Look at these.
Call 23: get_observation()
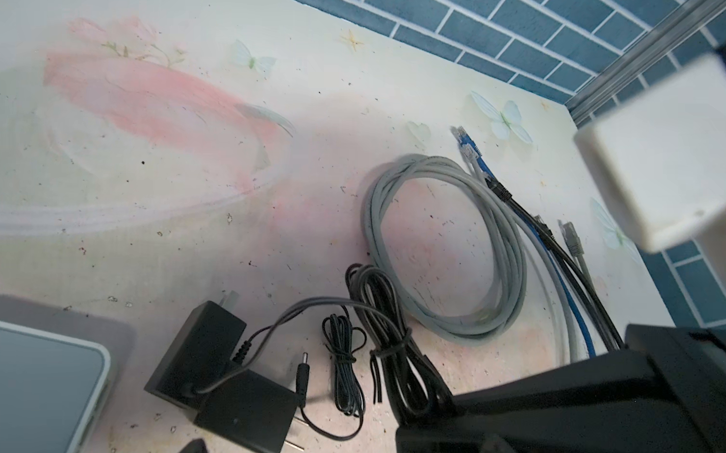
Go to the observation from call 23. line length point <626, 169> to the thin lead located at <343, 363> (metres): 0.19
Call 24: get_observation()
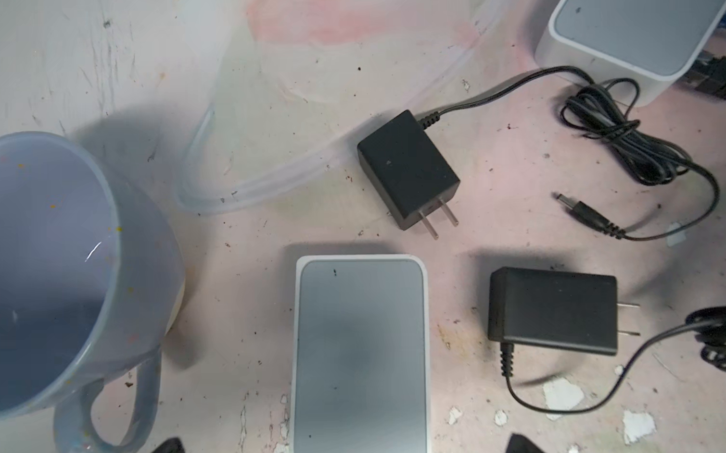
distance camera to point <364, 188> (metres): 0.21
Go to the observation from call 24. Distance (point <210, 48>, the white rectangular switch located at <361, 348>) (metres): 0.23
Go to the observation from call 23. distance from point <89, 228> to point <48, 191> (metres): 0.03
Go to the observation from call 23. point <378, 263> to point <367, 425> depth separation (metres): 0.06
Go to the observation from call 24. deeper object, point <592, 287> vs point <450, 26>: point <450, 26>
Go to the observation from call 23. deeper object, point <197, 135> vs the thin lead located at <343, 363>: point <197, 135>
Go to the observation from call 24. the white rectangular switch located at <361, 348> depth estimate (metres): 0.16
